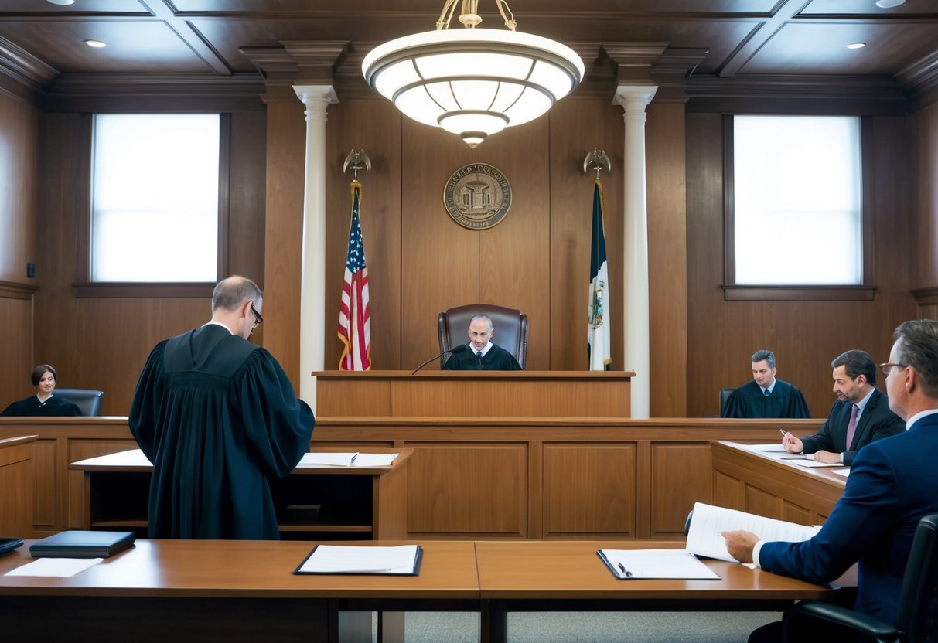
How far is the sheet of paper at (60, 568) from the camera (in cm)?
205.1
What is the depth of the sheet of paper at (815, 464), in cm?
374.0
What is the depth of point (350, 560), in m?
2.119
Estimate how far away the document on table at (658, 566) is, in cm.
210.5
